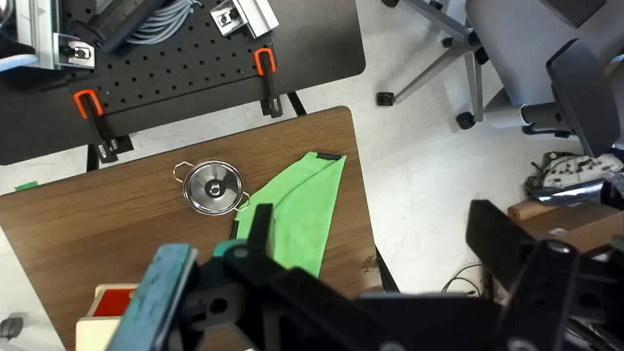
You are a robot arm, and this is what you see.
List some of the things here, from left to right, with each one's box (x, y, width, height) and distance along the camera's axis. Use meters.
- metal bracket: [15, 0, 80, 70]; 0.470 m
- black perforated board: [63, 0, 209, 114]; 0.554 m
- orange black clamp: [73, 90, 45, 73]; 0.524 m
- silver metal pot: [173, 161, 77, 54]; 0.640 m
- green cloth: [235, 152, 111, 125]; 0.691 m
- orange black clamp: [254, 48, 29, 70]; 0.570 m
- gray office chair: [376, 0, 112, 129]; 1.081 m
- gray office chair: [466, 0, 158, 156]; 0.812 m
- cardboard box: [519, 202, 105, 51]; 1.455 m

